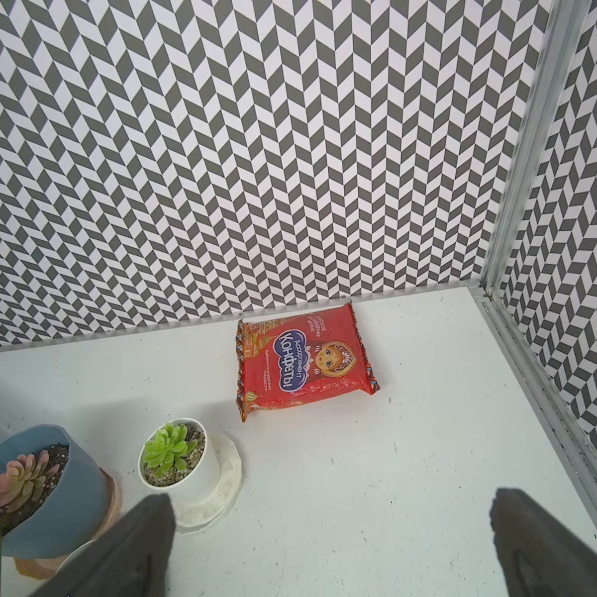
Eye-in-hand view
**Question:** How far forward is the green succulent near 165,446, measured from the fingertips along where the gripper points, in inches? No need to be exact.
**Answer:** 10 in

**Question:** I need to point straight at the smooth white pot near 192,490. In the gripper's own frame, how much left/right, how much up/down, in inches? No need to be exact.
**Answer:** left 6 in, then down 12 in

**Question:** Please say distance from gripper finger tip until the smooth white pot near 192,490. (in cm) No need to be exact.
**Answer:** 41 cm

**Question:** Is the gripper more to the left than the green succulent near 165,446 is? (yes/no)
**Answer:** no

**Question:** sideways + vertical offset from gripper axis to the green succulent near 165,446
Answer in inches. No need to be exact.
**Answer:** left 7 in, then down 10 in

